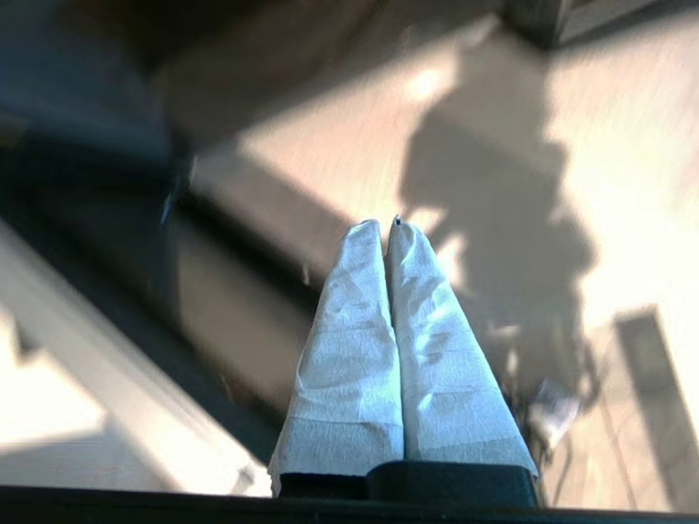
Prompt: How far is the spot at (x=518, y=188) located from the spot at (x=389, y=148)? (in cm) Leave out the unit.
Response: 11.9

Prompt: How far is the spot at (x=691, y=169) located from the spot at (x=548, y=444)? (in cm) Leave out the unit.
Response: 25.2

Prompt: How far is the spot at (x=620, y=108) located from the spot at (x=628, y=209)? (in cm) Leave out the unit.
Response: 8.0

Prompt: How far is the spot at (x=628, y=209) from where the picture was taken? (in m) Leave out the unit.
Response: 0.377

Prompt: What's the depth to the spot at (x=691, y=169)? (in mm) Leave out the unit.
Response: 362

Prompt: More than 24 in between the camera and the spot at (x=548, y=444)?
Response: No

